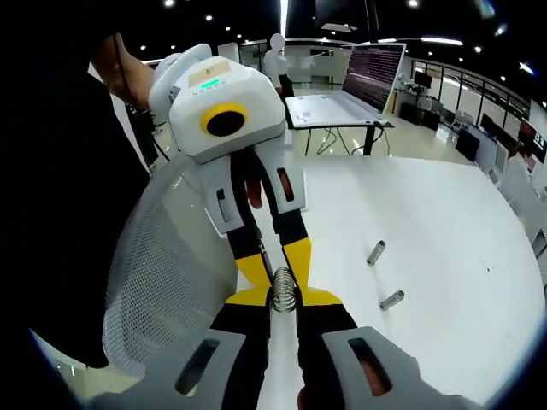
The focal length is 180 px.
Figure out whether the spring located at (284, 289) or the surface at (354, 269) is nearer the camera.
Answer: the spring located at (284, 289)
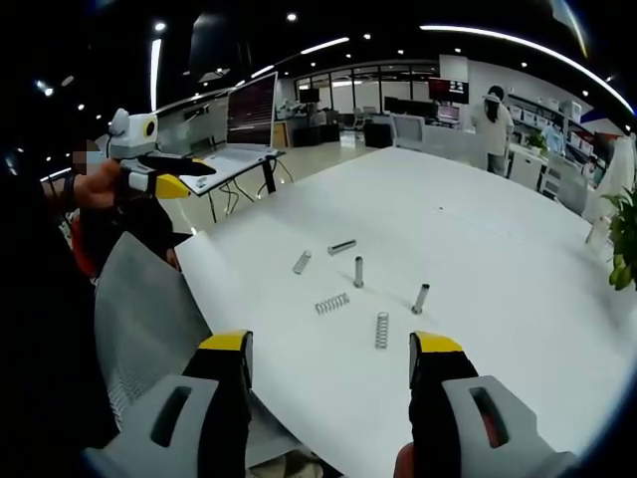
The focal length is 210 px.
Figure out whether the surface at (392, 159) or the springs located at (331, 303) is nearer the camera.
Answer: the springs located at (331, 303)
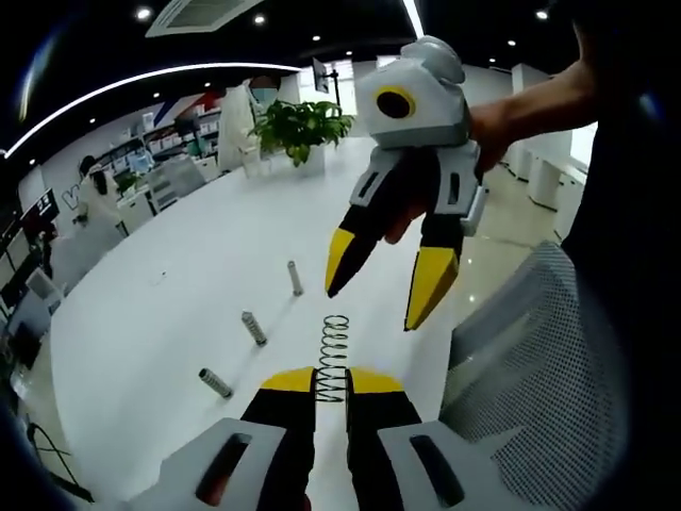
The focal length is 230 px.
Figure out whether the surface at (355, 310) or the surface at (286, 95) is nearer the camera.
Answer: the surface at (355, 310)
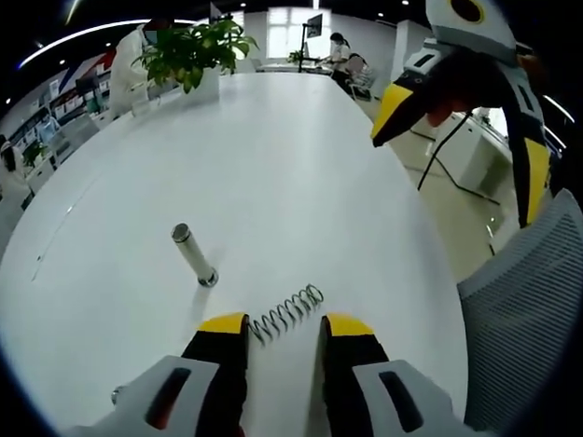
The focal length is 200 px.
Figure out whether the table located at (303, 179) or the bare pin located at (194, 256) is nearer the camera.
Answer: the bare pin
